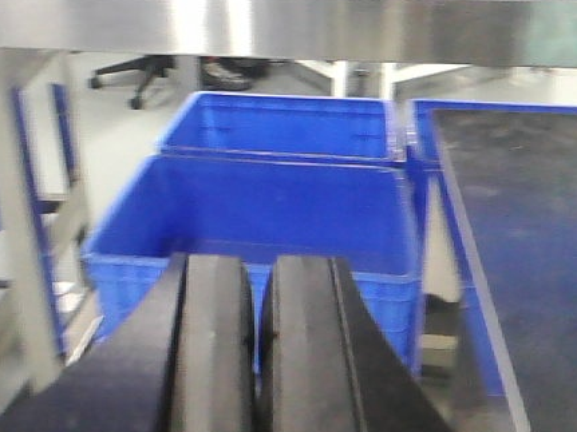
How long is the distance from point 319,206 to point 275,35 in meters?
0.56

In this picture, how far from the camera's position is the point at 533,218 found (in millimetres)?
456

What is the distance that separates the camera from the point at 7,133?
66.3 cm

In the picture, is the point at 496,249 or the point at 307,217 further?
the point at 307,217

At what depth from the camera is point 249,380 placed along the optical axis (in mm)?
89

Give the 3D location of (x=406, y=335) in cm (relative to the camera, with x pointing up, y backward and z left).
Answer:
(-15.0, -87.8, -14.8)

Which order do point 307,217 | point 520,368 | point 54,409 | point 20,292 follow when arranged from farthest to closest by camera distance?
point 307,217 → point 20,292 → point 520,368 → point 54,409

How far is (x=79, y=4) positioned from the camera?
1.910ft

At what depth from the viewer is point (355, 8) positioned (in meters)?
0.57

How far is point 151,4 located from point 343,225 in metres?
0.63

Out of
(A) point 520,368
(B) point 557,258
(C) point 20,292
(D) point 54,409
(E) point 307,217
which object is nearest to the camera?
(D) point 54,409

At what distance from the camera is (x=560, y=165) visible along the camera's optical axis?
522mm

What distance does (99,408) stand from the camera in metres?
0.07

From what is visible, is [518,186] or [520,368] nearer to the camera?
[520,368]

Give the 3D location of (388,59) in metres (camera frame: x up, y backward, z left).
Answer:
(0.139, -0.588, -0.089)

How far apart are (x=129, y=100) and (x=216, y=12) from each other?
2375 mm

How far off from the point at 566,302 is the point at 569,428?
74mm

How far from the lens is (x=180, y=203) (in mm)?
1106

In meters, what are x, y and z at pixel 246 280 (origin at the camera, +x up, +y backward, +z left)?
(-0.010, -0.109, 0.007)

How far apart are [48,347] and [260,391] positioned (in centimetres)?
75.7

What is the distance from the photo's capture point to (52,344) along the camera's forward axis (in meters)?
0.78

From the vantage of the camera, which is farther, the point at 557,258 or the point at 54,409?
the point at 557,258

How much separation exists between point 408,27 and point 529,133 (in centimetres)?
13.5
